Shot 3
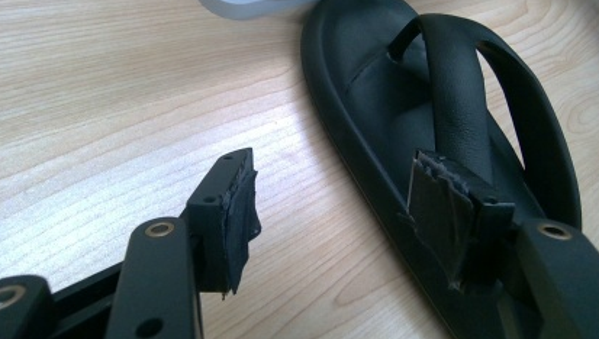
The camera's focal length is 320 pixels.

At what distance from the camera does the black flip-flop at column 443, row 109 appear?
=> The range from the camera to the black flip-flop at column 443, row 109 is 0.155 meters.
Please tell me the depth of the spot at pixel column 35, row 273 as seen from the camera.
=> The spot at pixel column 35, row 273 appears at a camera distance of 0.123 meters.
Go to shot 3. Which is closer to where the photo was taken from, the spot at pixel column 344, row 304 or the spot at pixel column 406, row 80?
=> Depth-wise, of the spot at pixel column 344, row 304 and the spot at pixel column 406, row 80, the nearer is the spot at pixel column 344, row 304.
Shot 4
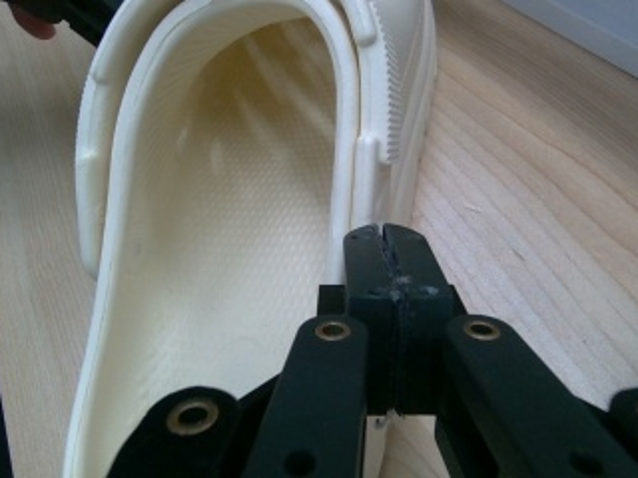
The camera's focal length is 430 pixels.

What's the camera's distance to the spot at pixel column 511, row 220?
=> From where the picture was taken, the spot at pixel column 511, row 220 is about 0.165 meters away.
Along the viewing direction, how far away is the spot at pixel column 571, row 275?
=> The depth of the spot at pixel column 571, row 275 is 0.150 meters.
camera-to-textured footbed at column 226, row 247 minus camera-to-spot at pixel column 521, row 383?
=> The range offset of the textured footbed at column 226, row 247 beyond the spot at pixel column 521, row 383 is 0.135 meters.
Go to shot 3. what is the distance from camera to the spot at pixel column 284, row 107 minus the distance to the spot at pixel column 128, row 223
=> The distance from the camera to the spot at pixel column 284, row 107 exceeds that to the spot at pixel column 128, row 223 by 0.046 meters.
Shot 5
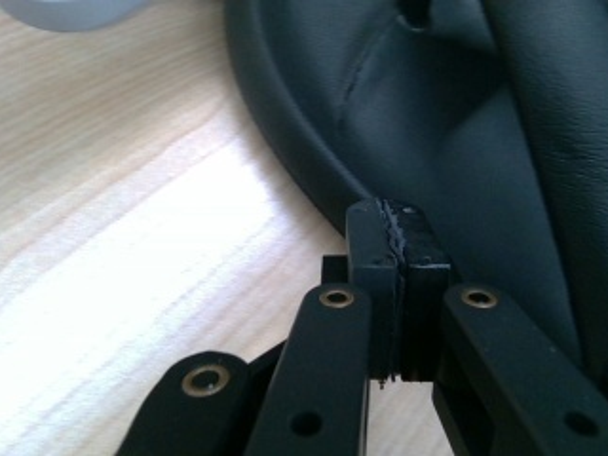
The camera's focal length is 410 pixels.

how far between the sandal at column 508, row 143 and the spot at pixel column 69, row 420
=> distance from the sandal at column 508, row 143 to the spot at pixel column 69, row 420 is roughly 0.147 meters
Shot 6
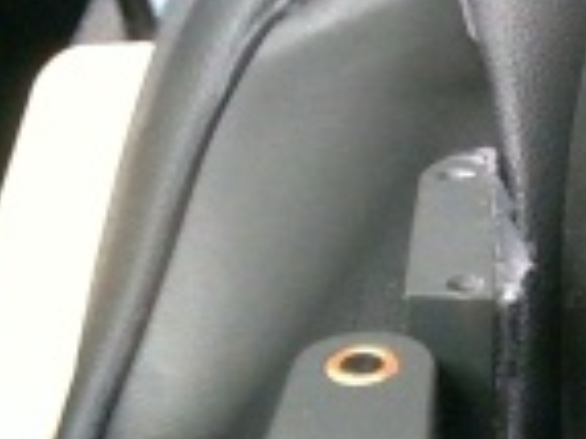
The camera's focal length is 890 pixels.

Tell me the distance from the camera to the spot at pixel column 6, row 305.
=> The spot at pixel column 6, row 305 is at a depth of 0.501 meters.
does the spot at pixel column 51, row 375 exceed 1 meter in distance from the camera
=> No
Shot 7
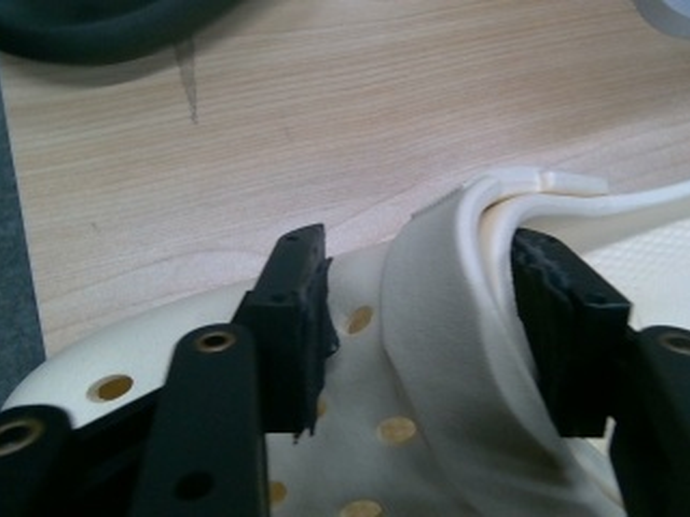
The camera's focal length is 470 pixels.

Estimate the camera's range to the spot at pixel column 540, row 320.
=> Relative to the camera, the spot at pixel column 540, row 320 sits at a depth of 0.084 meters.
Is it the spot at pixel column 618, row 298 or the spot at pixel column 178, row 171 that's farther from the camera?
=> Comparing the spot at pixel column 178, row 171 and the spot at pixel column 618, row 298, the more distant object is the spot at pixel column 178, row 171.
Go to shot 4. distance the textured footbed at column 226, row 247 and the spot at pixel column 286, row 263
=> Between the textured footbed at column 226, row 247 and the spot at pixel column 286, row 263, the distance is 0.029 meters.
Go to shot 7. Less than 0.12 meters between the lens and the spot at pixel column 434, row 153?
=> No
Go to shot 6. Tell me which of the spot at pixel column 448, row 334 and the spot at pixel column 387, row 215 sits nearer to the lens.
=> The nearer to the camera, of the spot at pixel column 448, row 334 and the spot at pixel column 387, row 215, is the spot at pixel column 448, row 334.
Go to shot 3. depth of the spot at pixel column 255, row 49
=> Relative to the camera, the spot at pixel column 255, row 49 sits at a depth of 0.193 meters.
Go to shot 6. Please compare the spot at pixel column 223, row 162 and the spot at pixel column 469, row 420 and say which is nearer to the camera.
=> In the depth comparison of the spot at pixel column 223, row 162 and the spot at pixel column 469, row 420, the closer one is the spot at pixel column 469, row 420.
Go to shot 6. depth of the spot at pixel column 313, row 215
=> The camera's distance to the spot at pixel column 313, row 215 comes out to 0.168 meters.
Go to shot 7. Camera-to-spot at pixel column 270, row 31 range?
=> Along the camera's viewing axis, the spot at pixel column 270, row 31 is 0.204 meters out.
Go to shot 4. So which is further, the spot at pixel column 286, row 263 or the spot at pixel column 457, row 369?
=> From the camera's viewpoint, the farther of the spot at pixel column 286, row 263 and the spot at pixel column 457, row 369 is the spot at pixel column 286, row 263.
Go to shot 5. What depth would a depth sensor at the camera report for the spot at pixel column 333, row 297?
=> The range from the camera to the spot at pixel column 333, row 297 is 0.076 meters.
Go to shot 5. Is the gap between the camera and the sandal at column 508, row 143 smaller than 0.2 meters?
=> Yes
